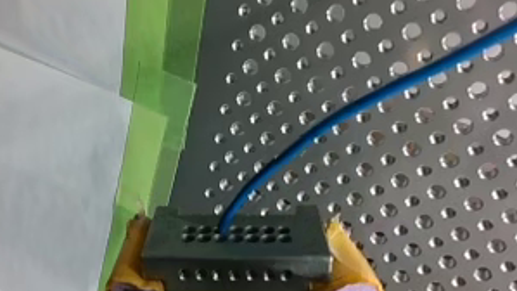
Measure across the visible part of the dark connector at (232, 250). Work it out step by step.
Real size: about 4.2 cm
Edges: (142, 250), (329, 250)
Size in the image = 329 - 142 = 187 px
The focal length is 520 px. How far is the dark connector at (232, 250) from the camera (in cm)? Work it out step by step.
Distance from the camera = focal length * real size / size in the image = 520 * 4.2 / 187 = 11.7 cm
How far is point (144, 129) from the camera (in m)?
0.35
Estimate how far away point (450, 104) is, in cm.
27.7
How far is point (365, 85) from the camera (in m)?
0.28
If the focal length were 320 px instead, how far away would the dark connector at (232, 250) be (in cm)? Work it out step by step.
Distance from the camera = focal length * real size / size in the image = 320 * 4.2 / 187 = 7.2 cm
